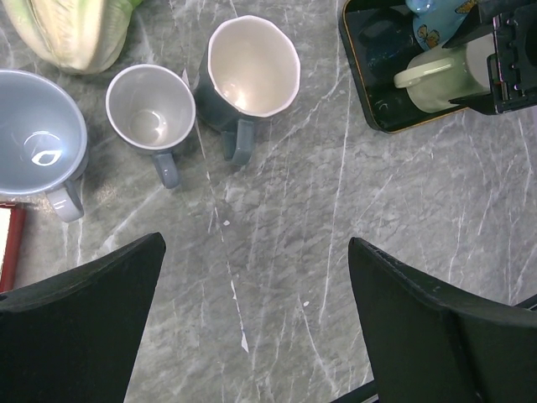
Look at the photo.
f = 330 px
**Suppose this picture is shown in a mirrored, selfie-style preview. Does the handle near (x=64, y=199) appear on the left or right side of the small grey mug near (x=247, y=81)?**
Right.

**If this were one lens of a stereo pair, which would show the smaller disparity between left and right images: the small grey mug near (x=247, y=81) or the handle near (x=64, y=199)?**
The small grey mug.

**Suppose a cable pulls the small grey mug near (x=247, y=81) and the handle near (x=64, y=199) toward the lens at the same speed. Does the small grey mug near (x=247, y=81) arrive first?**
No.

**Which side of the small grey mug near (x=247, y=81) needs a block so the handle near (x=64, y=199) can't slide sideways into it, right or left, from the camera's view?**
Left.

**If the photo is cropped starting at the lower edge, would the small grey mug near (x=247, y=81) be removed before the handle near (x=64, y=199)?**
No.

